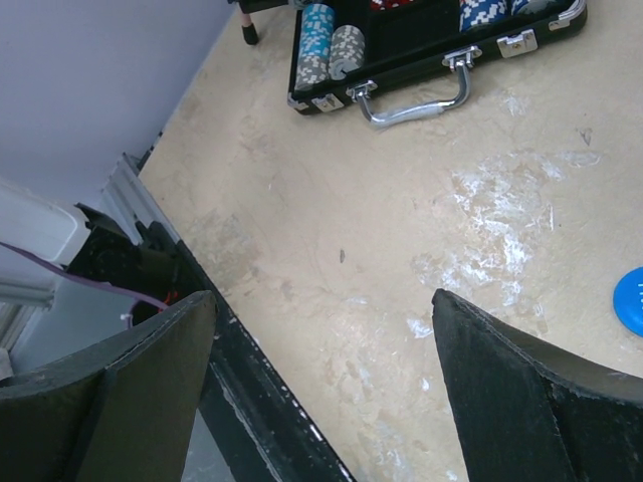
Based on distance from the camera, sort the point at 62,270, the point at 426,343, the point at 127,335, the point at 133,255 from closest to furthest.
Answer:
the point at 127,335 → the point at 426,343 → the point at 62,270 → the point at 133,255

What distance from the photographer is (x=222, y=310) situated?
0.53 meters

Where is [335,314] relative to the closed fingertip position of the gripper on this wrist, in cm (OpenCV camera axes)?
(1.4, 4.6, 28.9)

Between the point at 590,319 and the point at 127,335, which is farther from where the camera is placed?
the point at 590,319

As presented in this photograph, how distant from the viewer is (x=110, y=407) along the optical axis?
0.251 ft

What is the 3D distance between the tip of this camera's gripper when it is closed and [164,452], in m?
0.06

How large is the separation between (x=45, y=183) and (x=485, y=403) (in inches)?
31.64

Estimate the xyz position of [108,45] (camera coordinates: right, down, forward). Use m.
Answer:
(-0.324, -0.297, 0.663)

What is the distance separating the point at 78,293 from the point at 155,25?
46.5cm

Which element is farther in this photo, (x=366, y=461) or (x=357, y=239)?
(x=357, y=239)

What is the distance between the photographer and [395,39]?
1.523 feet

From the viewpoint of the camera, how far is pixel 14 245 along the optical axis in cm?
44.1

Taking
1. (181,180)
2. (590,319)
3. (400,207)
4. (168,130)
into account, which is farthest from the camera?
(168,130)

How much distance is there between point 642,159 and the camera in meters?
0.31

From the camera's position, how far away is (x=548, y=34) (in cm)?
35.7

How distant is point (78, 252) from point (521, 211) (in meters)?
0.44

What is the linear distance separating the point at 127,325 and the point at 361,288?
15.10 inches

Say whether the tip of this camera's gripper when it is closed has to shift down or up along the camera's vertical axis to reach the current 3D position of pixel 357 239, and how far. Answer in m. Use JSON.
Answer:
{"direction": "up", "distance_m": 0.030}

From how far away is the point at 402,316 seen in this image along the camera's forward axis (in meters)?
0.39

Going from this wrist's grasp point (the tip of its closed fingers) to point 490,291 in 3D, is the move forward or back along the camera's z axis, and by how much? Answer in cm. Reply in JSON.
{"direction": "forward", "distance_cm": 20.5}

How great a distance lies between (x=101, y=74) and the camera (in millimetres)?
680

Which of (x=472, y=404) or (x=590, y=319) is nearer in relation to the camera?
(x=472, y=404)

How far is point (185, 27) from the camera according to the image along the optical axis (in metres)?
0.71

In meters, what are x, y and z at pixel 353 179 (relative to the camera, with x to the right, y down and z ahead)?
(0.034, -0.065, 0.465)

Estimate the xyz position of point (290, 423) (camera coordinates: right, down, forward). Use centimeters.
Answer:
(-3.1, 18.3, 43.3)

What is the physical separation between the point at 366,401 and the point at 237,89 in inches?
18.10

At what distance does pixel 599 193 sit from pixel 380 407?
0.817ft
